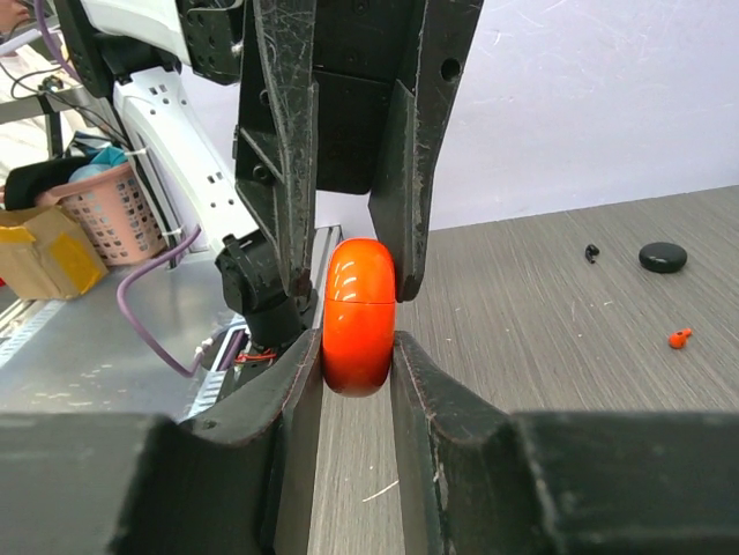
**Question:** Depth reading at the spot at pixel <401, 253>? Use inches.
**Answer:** 5.8

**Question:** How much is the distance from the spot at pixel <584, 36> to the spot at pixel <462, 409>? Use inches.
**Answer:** 27.8

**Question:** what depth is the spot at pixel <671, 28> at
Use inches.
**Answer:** 23.9

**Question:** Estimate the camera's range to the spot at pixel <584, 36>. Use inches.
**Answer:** 24.3

